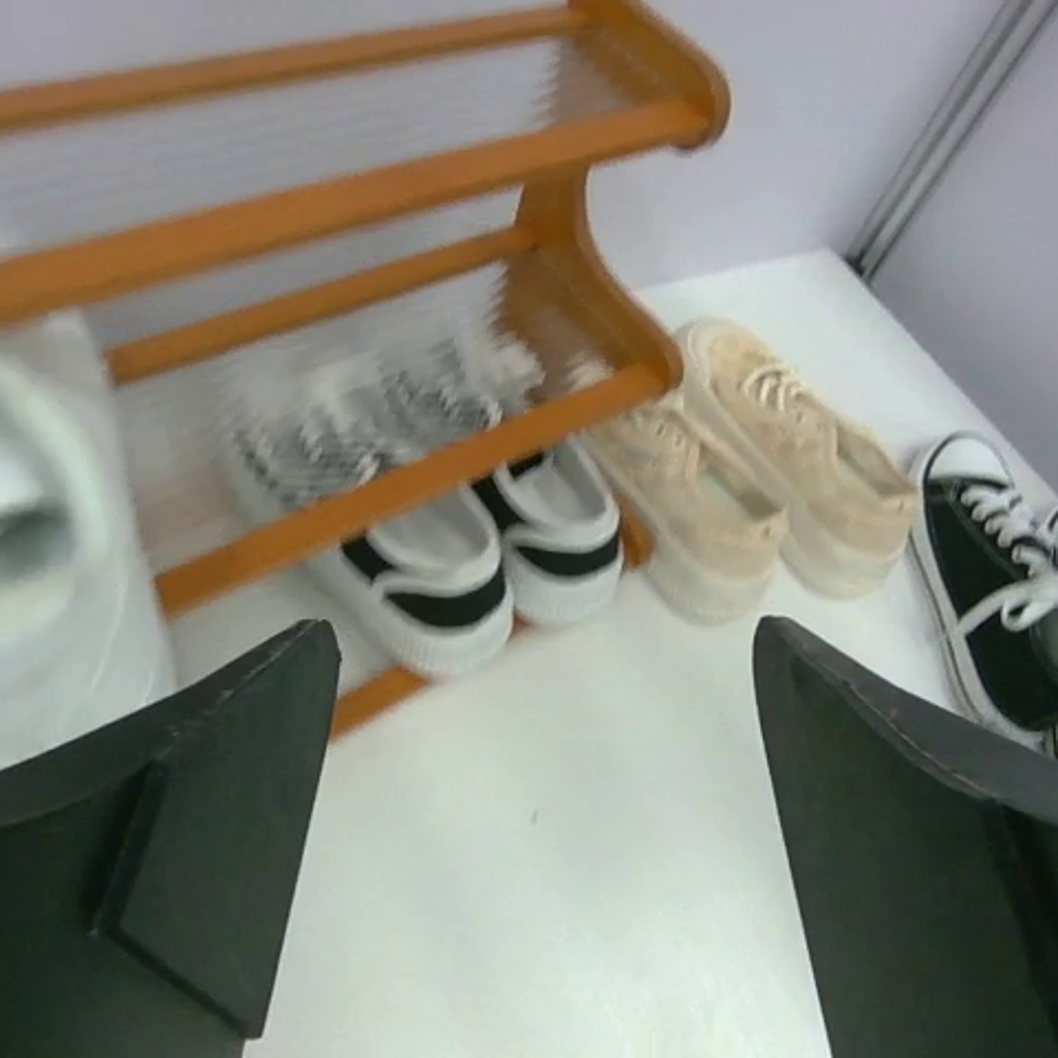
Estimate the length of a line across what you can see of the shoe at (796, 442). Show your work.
Real size ≈ 23.9 cm
Edges: (714, 319), (885, 576)
Size in the image = √((885 − 714)² + (576 − 319)²) = 309 px
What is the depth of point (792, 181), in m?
0.75
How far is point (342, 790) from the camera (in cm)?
47.7
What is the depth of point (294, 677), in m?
0.13
